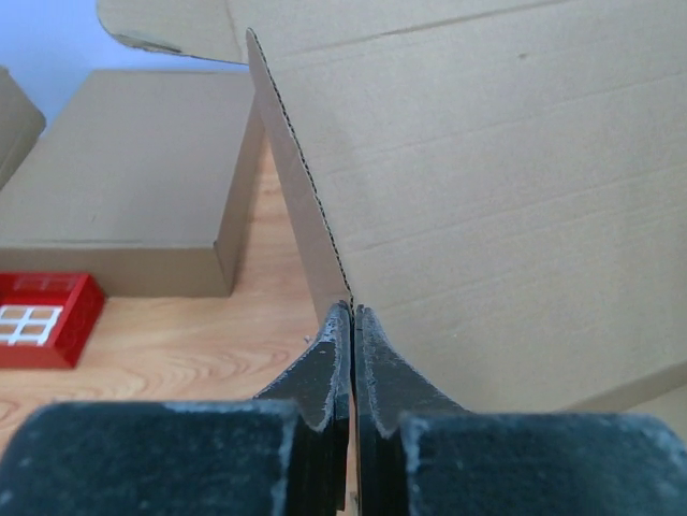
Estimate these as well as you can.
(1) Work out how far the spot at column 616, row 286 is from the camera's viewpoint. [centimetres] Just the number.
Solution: 23.8
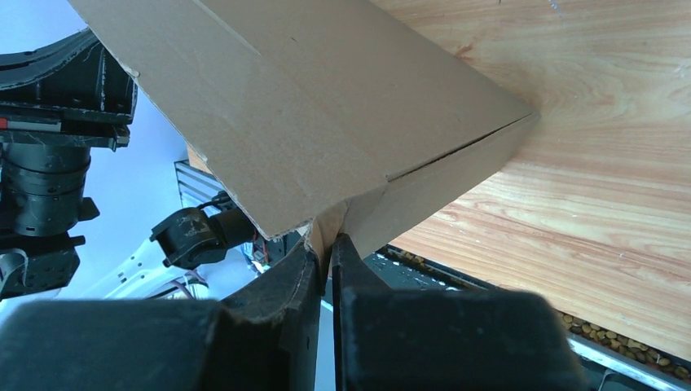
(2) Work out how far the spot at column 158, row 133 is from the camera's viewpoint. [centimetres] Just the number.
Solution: 75.6
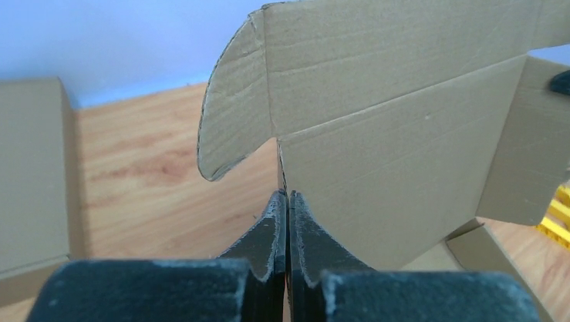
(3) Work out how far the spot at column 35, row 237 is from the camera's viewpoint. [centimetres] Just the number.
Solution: 30.8
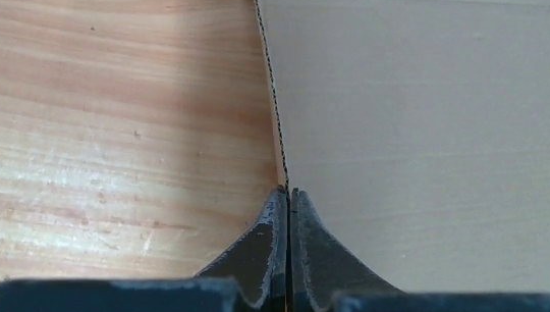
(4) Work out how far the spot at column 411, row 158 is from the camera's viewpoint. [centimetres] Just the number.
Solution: 21.8
